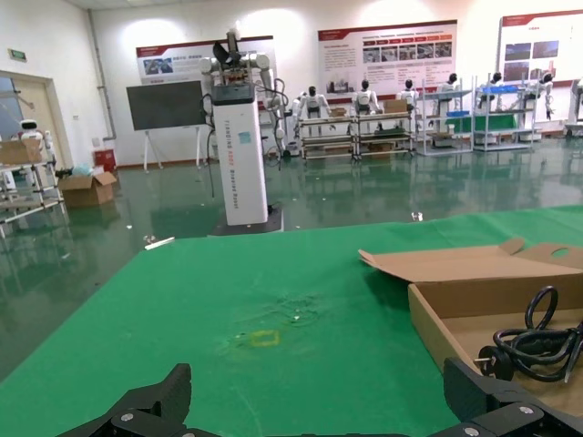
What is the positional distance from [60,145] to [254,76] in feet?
15.145

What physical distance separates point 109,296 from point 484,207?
3358 mm

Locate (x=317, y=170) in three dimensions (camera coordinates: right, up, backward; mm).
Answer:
(412, 668, -5199)

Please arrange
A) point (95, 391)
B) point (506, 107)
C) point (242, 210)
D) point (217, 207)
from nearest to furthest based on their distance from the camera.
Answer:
point (95, 391), point (242, 210), point (217, 207), point (506, 107)

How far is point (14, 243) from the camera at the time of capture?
343.8 centimetres

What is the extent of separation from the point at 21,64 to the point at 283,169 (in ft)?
13.237

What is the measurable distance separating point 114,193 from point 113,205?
0.675 metres

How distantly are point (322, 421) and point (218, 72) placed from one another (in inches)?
105.62

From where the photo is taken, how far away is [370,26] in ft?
20.085

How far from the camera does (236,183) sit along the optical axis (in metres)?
2.860

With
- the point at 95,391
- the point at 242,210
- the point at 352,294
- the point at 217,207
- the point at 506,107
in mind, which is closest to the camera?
the point at 95,391

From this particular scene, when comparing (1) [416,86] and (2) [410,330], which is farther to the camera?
(1) [416,86]

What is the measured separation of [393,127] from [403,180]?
1.758 meters

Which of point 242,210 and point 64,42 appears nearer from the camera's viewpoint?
point 242,210

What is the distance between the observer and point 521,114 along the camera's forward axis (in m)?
5.565

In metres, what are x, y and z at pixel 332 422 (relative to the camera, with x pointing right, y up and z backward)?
(0.044, -0.212, -0.364)

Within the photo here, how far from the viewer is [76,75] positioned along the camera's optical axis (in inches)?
236.57

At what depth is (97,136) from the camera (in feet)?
21.194

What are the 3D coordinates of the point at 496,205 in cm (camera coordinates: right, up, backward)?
(190.2, 10.5, -326.1)

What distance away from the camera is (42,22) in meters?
5.381

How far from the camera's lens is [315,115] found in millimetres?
5861

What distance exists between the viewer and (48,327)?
2.071 m

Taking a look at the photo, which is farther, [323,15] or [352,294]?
[323,15]
